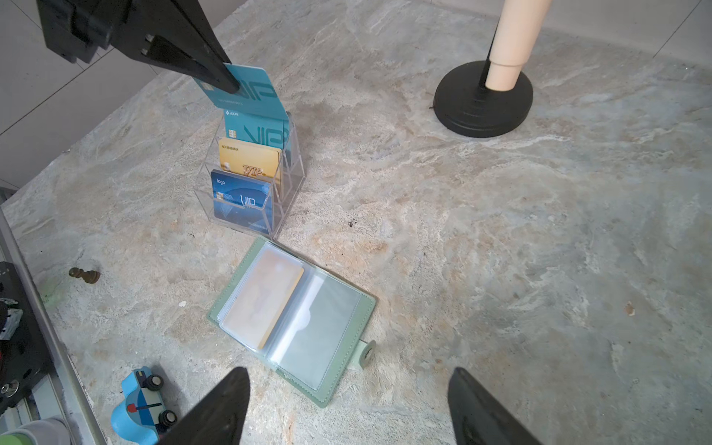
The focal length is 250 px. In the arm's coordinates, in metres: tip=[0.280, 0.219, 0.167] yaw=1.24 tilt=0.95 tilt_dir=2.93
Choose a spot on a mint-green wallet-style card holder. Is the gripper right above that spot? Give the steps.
Mint-green wallet-style card holder: pixel (312, 342)
Where the gripper would land: (369, 378)
Offset right in the picture ≈ -0.054 m
Offset up in the picture ≈ 0.030 m
Picture right, in the arm's axes = (cos(yaw), sin(yaw)) = (cos(1.24), sin(1.24)) = (0.325, 0.946)
Picture up, in the arm's axes = (-sin(yaw), cos(yaw)) = (-0.946, 0.325)
Move = offset right * picture right + offset up * picture up = -0.054 * (0.325, 0.946) + 0.030 * (-0.946, 0.325) = (-0.046, -0.041) m
New position = tip + move = (0.280, 0.219) + (-0.046, -0.041) = (0.234, 0.178) m
Distance to move = sqrt((-0.046)^2 + (-0.041)^2) = 0.062 m
Lined up (within 0.02 m)? 0.062 >= 0.02, so no
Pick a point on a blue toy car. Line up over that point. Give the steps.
Blue toy car: pixel (142, 419)
Where the gripper would land: (369, 378)
Offset right in the picture ≈ -0.203 m
Offset up in the picture ≈ -0.028 m
Picture right, in the arm's axes = (cos(yaw), sin(yaw)) = (cos(1.24), sin(1.24)) = (0.325, 0.946)
Picture up, in the arm's axes = (-sin(yaw), cos(yaw)) = (-0.946, 0.325)
Move = offset right * picture right + offset up * picture up = -0.203 * (0.325, 0.946) + (-0.028) * (-0.946, 0.325) = (-0.039, -0.201) m
New position = tip + move = (0.280, 0.219) + (-0.039, -0.201) = (0.241, 0.018) m
Distance to move = sqrt((-0.039)^2 + (-0.201)^2) = 0.205 m
Already lined up (within 0.02 m)? 0.205 >= 0.02, so no
